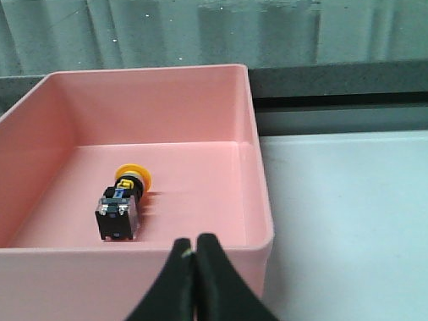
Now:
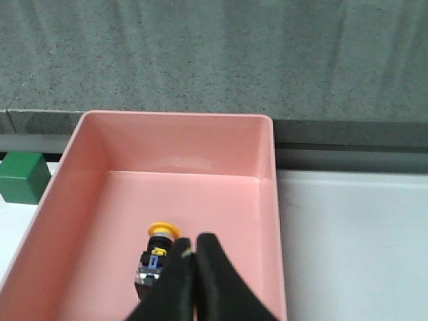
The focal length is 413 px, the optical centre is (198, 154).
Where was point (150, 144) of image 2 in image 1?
[120, 106]
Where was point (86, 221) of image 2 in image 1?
[47, 182]
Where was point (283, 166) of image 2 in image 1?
[263, 133]
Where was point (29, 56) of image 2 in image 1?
out of view
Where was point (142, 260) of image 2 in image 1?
[106, 194]
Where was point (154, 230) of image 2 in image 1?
[122, 173]
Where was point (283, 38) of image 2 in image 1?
[256, 26]
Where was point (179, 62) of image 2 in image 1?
[152, 44]
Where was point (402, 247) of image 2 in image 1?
[398, 184]
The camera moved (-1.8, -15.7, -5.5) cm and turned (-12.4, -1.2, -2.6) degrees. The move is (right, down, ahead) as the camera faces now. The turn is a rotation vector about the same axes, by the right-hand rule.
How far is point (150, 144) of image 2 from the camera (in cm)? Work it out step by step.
Match in image 1: (120, 106)
Lens distortion: small
Without the rotation = (120, 106) rotated by (12.4, 1.2, 2.6) degrees = (130, 8)
Shift in y = 8 − 144 = -136 px
Pixels from centre = 8 − 154 = -146 px
Depth = (focal length × move down − pixels from centre × move ahead) / shift = (413 × (-15.7) − (-146) × (-5.5)) / (-136) = (-6484.1 − 803) / (-136) = -7287.1 / (-136) = 53.6 cm
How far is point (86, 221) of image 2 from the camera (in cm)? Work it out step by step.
Match in image 1: (47, 182)
Lens distortion: small
Without the rotation = (47, 182) rotated by (12.4, 1.2, 2.6) degrees = (56, 86)
Shift in y = 86 − 221 = -135 px
Pixels from centre = 86 − 154 = -68 px
Depth = (focal length × move down − pixels from centre × move ahead) / shift = (413 × (-15.7) − (-68) × (-5.5)) / (-135) = (-6484.1 − 374) / (-135) = -6858.1 / (-135) = 50.8 cm
